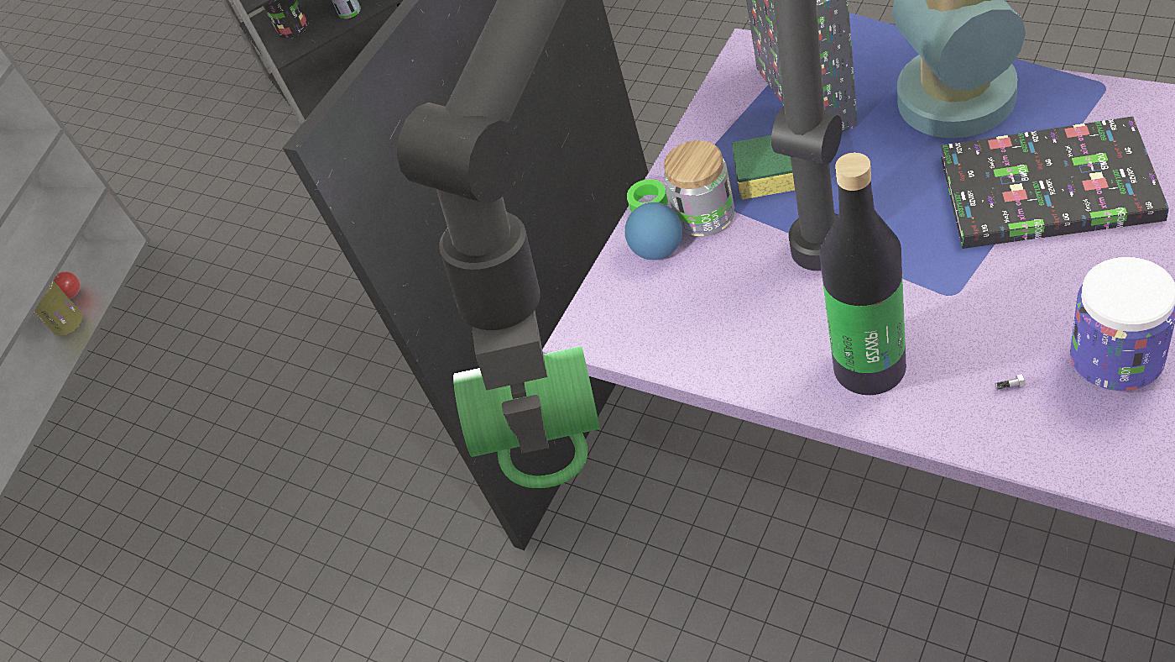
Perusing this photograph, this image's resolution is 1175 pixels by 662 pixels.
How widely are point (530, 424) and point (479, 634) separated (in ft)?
3.690

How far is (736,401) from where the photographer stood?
4.244ft

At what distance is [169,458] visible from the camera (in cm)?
226.4

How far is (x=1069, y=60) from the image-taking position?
7.749 ft

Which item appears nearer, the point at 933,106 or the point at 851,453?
the point at 933,106

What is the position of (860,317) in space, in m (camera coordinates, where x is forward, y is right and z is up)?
(1.160, 0.264, 0.013)

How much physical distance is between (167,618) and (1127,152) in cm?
164.5

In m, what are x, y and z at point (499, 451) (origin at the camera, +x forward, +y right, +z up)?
(0.936, -0.068, -0.094)

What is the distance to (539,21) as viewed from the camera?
0.757m

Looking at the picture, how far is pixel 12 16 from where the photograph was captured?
3.431 m

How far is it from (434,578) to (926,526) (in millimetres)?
789

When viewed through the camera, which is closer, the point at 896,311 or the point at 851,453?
the point at 896,311

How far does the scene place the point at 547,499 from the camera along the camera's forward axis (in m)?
1.995

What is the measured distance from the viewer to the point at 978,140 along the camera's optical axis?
1416 millimetres

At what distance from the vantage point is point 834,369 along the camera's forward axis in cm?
127.3

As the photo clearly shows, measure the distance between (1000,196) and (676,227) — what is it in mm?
367

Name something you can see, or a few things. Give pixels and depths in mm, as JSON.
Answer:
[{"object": "jar", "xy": [1123, 323], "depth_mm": 1116}, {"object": "bolt", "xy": [1011, 382], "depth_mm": 1219}]
